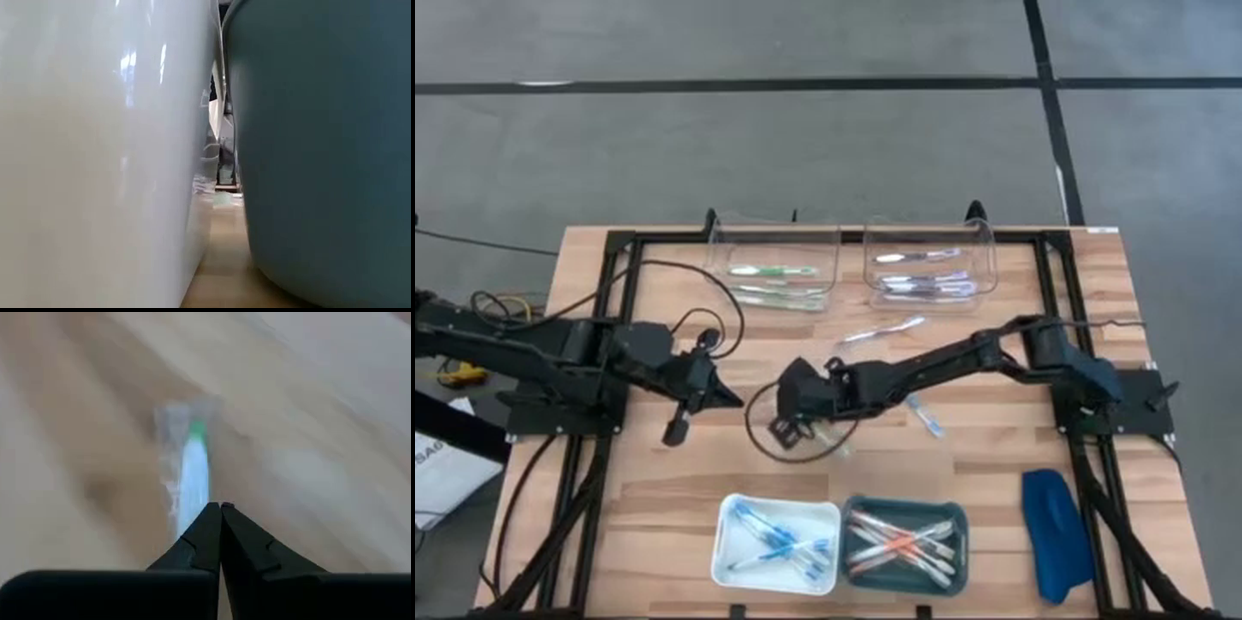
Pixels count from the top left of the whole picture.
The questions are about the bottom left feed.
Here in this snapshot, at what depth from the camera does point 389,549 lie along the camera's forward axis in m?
0.110

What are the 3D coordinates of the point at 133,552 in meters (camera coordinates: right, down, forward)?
(-0.032, 0.038, 0.119)

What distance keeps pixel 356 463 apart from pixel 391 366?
49 mm

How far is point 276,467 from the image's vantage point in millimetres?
123

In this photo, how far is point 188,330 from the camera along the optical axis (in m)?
0.147

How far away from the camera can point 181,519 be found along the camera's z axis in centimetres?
11.9

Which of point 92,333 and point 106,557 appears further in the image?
point 92,333

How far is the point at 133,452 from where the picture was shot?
132 mm

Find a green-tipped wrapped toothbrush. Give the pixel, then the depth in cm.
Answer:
[193, 474], 12.1 cm

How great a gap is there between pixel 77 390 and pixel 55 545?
8.1cm

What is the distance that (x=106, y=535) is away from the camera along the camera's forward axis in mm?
123

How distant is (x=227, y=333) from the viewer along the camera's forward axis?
0.470 feet

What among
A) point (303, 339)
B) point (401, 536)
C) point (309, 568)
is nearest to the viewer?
point (309, 568)

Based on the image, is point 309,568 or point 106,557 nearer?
point 309,568

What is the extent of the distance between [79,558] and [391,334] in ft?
0.582

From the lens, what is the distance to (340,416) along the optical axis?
125mm

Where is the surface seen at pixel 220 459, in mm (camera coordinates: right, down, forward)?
(7, -3, 125)

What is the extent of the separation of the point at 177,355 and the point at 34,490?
10.1 cm
